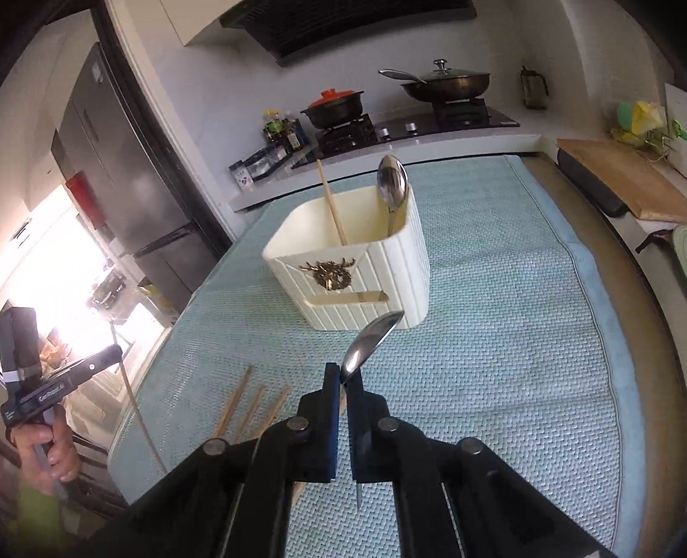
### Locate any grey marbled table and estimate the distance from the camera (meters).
I can't tell, because I don't see any grey marbled table.

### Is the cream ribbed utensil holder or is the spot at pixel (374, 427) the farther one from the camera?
the cream ribbed utensil holder

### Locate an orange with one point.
I can't see the orange here.

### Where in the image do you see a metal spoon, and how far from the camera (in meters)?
(371, 342), 0.12 m

